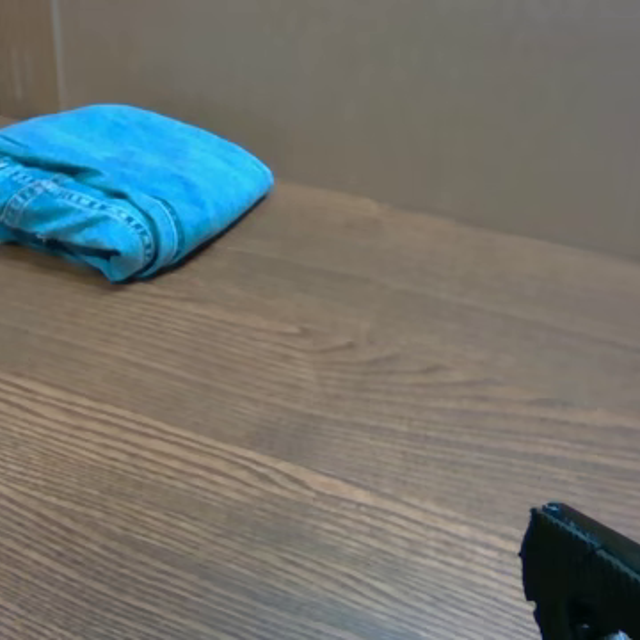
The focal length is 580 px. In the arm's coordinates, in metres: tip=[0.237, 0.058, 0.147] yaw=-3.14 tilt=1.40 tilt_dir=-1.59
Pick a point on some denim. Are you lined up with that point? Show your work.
Denim: at (100, 184)
Spot straight below the gripper: below the image
Gap right in the image ≈ -0.105 m
Gap up in the image ≈ 0.349 m
Image right, in the arm's axes = (cos(yaw), sin(yaw)) = (cos(-3.14), sin(-3.14)) = (-1.000, -0.002)
Image up, in the arm's axes = (-sin(yaw), cos(yaw)) = (0.002, -1.000)
Move = gap right × image right + gap up × image up = -0.105 × (-1.000, -0.002) + 0.349 × (0.002, -1.000) = (0.106, -0.349) m
Target = tip + move = (0.237, 0.058) + (0.106, -0.349) = (0.343, -0.291) m
Distance to move = √(0.106² + (-0.349)²) = 0.365 m
Lined up (within 0.02 m)? 0.365 ≥ 0.02, so no
